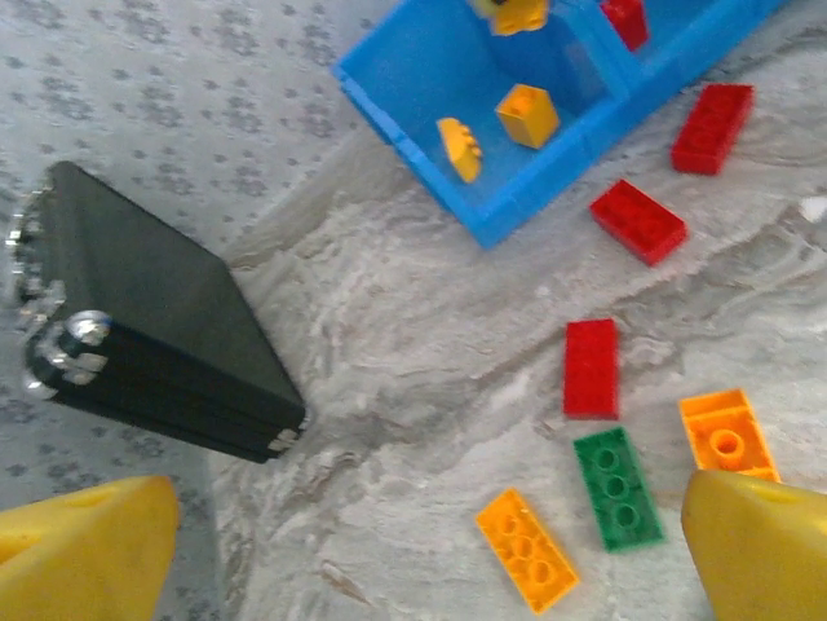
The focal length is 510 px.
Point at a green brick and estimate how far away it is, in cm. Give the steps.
Position in the image: (613, 475)
Opposite edges: (601, 434), (636, 546)
Size in the image = √((636 − 601)² + (546 − 434)²) = 117 px
Real size ≈ 6.2 cm
Distance = focal length × real size ÷ size in the image = 510 × 6.2 ÷ 117 = 27.0 cm
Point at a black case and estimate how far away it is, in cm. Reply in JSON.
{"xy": [145, 337], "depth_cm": 32.0}
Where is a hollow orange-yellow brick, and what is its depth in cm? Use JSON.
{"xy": [540, 572], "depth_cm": 28.8}
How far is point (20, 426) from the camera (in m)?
0.43
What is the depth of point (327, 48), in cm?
57.1
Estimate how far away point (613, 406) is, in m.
0.31
